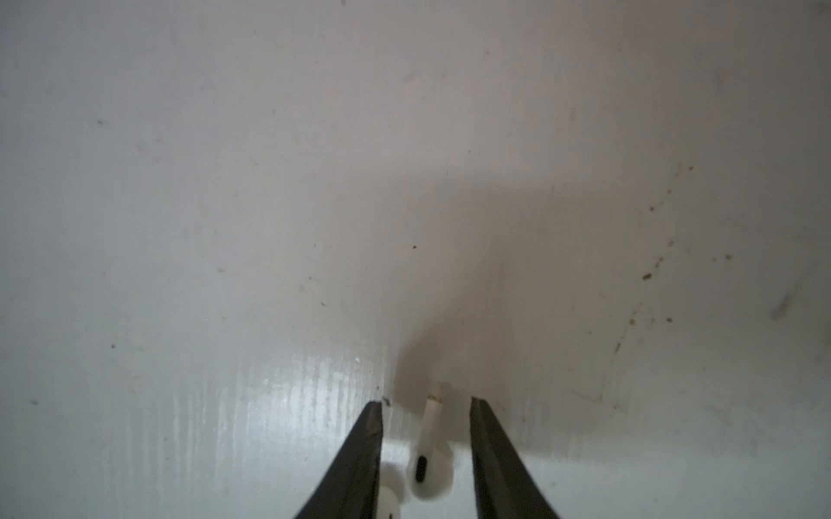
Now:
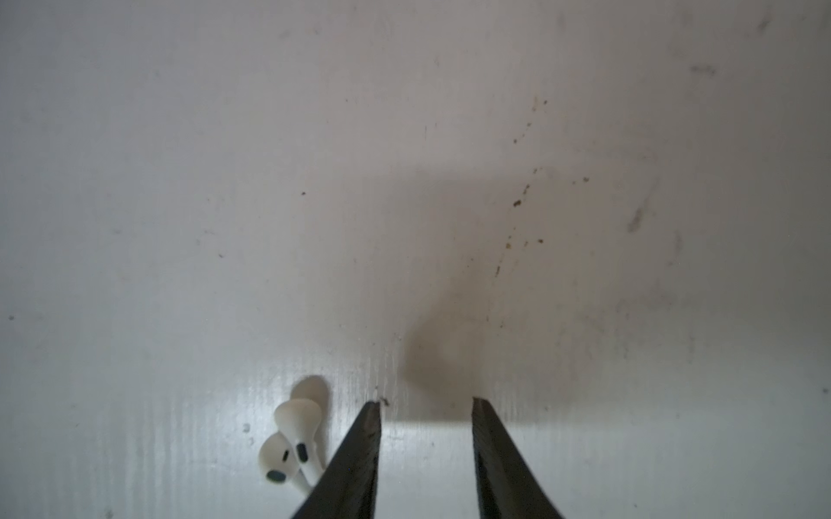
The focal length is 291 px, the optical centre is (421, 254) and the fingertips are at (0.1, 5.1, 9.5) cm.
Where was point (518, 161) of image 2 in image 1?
[654, 232]
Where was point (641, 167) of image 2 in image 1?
[793, 249]
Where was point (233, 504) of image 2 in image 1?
out of view
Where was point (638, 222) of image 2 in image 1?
[784, 310]
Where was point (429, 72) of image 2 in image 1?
[562, 126]
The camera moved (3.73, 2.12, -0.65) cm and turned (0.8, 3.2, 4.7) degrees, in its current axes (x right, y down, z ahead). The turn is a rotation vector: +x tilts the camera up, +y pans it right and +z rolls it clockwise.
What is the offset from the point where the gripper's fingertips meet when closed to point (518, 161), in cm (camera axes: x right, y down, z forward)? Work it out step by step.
In image 1: (654, 232)
Lens distortion: small
Corrected for the turn = (654, 232) rotated by (-0.8, -3.2, -4.7) degrees = (626, 219)
Shift in x = 626 − 518 = 108 px
Pixels from centre = 626 − 421 = 205 px
Depth = (focal length × move right − pixels from centre × move ahead) / shift = (291 × 3.73 − 205 × (-0.65)) / 108 = (1085.43 − (-133.25)) / 108 = 1218.68 / 108 = 11.3 cm
Right of the camera ≈ 3.8 cm
Down from the camera ≈ -3.3 cm
From the fingertips = (right, down, depth) − fingertips = (3.8, -3.3, 11.3) − (0.1, 5.1, 9.5) = (3.7, -8.4, 1.8) cm
Between the fingers? no
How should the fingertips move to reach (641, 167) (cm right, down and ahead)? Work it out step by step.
In image 1: (793, 249)
Lens distortion: small
Corrected for the turn = (793, 249) rotated by (-0.8, -3.2, -4.7) degrees = (751, 225)
Shift in x = 751 − 641 = 110 px
Pixels from centre = 751 − 421 = 330 px
Depth = (focal length × move right − pixels from centre × move ahead) / shift = (291 × 3.73 − 330 × (-0.65)) / 110 = (1085.43 − (-214.5)) / 110 = 1299.93 / 110 = 11.8 cm
Right of the camera ≈ 8.9 cm
Down from the camera ≈ -3.3 cm
From the fingertips = (right, down, depth) − fingertips = (8.9, -3.3, 11.8) − (0.1, 5.1, 9.5) = (8.8, -8.4, 2.3) cm
Between the fingers? no
